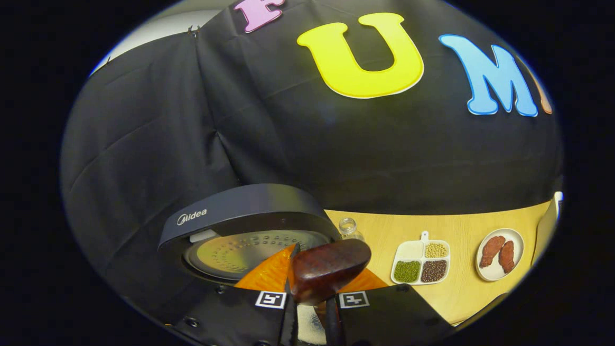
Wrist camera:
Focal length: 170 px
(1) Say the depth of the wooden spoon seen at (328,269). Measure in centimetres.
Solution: About 5.6 cm.
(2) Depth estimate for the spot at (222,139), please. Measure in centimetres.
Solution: Looks like 74.0 cm.
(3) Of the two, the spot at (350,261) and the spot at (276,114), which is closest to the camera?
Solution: The spot at (350,261), by the look of it.
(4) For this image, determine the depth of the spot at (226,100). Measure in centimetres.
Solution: 63.2 cm, roughly.
